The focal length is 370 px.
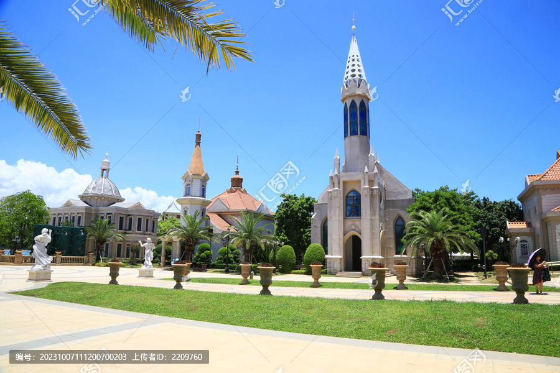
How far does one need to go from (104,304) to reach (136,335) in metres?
5.28

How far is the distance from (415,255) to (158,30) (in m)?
29.3

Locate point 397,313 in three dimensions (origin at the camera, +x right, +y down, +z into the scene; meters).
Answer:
(3.07, 3.33, 9.66)

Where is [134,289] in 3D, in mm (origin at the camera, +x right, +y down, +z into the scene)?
(-6095, 4320, 15500)

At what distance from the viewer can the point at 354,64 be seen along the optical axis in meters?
35.8

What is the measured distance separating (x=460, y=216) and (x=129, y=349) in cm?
2506

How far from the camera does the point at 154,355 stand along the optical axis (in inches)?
242

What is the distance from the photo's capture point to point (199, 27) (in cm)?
630

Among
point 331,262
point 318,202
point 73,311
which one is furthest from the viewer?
point 318,202

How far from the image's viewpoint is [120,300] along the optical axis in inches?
492

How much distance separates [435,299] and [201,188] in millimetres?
37569

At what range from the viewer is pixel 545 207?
95.7 feet

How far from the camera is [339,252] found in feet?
107

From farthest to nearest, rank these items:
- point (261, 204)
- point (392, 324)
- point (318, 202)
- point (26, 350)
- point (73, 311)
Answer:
1. point (261, 204)
2. point (318, 202)
3. point (73, 311)
4. point (392, 324)
5. point (26, 350)

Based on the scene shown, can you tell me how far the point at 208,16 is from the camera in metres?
6.29

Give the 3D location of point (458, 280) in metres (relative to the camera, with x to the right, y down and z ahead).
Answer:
(12.05, 6.37, 24.97)

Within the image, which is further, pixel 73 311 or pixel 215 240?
pixel 215 240

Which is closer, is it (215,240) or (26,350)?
(26,350)

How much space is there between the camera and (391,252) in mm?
33594

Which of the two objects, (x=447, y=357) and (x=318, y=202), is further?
(x=318, y=202)

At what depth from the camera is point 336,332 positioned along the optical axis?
8.04 meters

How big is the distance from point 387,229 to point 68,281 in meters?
26.1

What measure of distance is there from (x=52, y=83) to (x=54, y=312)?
22.8 ft
